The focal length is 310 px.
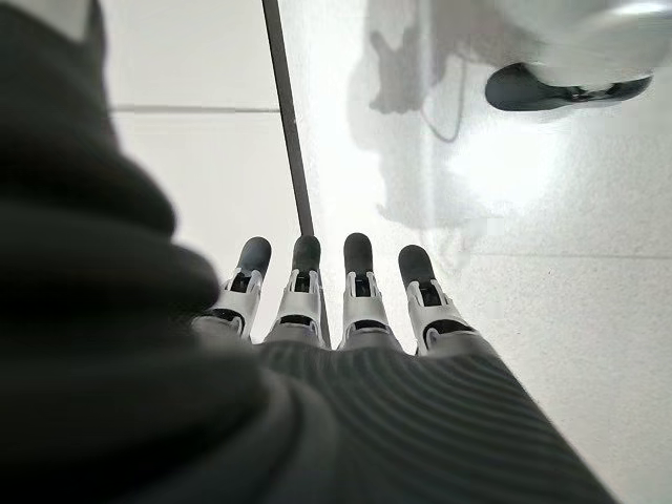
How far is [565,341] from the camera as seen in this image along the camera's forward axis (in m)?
0.520

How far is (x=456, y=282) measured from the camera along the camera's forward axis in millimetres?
586

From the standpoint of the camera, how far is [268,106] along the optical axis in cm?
49.1

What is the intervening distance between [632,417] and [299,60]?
869 mm

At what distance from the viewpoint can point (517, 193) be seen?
0.486 metres

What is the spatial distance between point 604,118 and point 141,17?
1.868 ft

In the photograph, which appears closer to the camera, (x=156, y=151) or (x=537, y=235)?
(x=156, y=151)

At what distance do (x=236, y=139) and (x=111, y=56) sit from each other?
17.2 cm

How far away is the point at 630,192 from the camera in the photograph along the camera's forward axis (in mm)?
421

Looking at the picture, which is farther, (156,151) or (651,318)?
(651,318)

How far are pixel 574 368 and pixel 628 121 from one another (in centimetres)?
39.7

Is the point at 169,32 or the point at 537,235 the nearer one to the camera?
the point at 169,32

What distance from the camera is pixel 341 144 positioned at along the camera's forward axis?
1.923ft

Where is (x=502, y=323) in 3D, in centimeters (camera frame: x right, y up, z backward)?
(35.2, -12.6, -56.3)

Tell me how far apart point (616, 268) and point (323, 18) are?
0.603 m

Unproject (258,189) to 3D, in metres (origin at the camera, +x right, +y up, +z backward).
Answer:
(-0.075, 0.099, -0.474)

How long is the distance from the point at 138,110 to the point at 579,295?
65.5 centimetres

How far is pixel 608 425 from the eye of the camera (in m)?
0.548

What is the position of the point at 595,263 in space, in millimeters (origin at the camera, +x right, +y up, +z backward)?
(433, -13, -463)

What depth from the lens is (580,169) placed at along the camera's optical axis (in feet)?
1.432

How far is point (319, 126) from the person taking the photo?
0.588 meters
